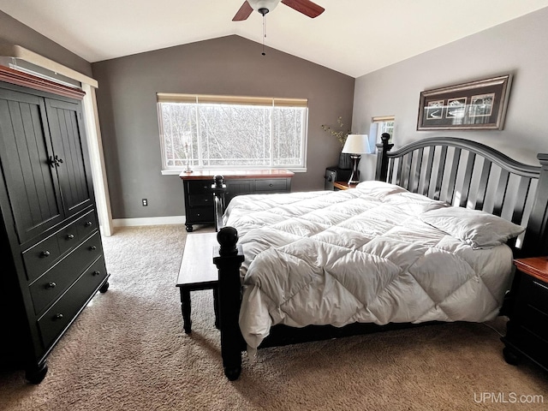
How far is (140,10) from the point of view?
2.63 m

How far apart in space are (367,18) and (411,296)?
264 centimetres

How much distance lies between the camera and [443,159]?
8.98 ft

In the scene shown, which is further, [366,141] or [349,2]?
[366,141]

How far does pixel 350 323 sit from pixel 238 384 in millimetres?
747

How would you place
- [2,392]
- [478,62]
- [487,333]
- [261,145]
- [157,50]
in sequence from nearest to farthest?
[2,392] < [487,333] < [478,62] < [157,50] < [261,145]

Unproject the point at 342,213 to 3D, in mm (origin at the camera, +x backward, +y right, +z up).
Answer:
(-2496, 622, -73)

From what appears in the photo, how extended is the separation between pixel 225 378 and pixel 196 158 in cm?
338

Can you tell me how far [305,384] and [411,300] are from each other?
801 millimetres

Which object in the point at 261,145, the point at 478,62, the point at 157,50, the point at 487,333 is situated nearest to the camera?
the point at 487,333

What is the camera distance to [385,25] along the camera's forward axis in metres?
2.79

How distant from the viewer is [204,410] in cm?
145

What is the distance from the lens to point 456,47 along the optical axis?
2658 millimetres

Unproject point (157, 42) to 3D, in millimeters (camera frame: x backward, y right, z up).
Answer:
(-3559, -1493, 2100)

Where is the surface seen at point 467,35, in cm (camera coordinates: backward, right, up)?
(-253, 177, 156)

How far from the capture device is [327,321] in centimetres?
159

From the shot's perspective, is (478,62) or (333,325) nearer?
(333,325)

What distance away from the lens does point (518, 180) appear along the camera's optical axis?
213 cm

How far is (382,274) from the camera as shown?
1.64 metres

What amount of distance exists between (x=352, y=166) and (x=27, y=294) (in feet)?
13.6

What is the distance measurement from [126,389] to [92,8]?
2.97 m

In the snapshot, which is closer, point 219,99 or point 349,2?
point 349,2

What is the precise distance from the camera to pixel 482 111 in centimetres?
240
